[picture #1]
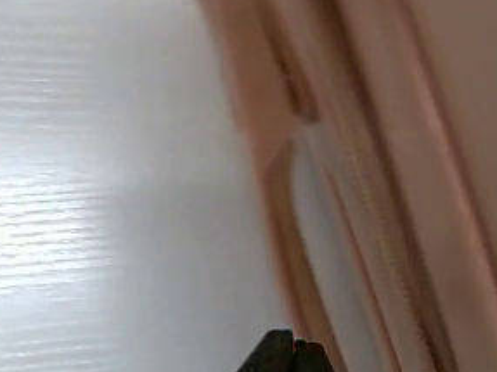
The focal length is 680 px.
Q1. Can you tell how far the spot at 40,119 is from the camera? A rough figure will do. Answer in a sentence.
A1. It's about 24 centimeters away.

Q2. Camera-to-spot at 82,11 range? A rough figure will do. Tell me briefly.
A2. Roughly 24 centimeters from the viewpoint.

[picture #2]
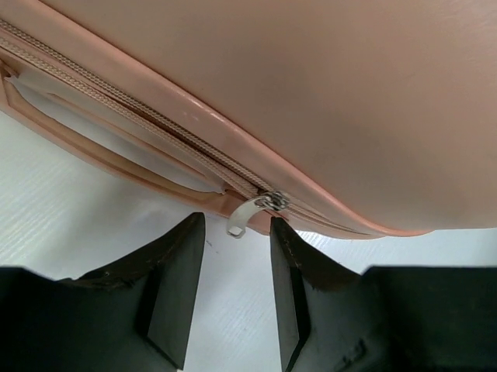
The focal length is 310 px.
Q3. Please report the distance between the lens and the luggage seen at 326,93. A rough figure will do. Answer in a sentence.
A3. It's about 9 centimeters away.

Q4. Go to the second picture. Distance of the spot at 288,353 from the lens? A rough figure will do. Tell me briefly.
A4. Close to 8 centimeters.

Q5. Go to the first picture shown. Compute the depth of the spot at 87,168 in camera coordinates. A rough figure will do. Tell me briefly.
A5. Roughly 24 centimeters.

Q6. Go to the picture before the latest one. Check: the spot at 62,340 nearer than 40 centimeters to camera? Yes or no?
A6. Yes.

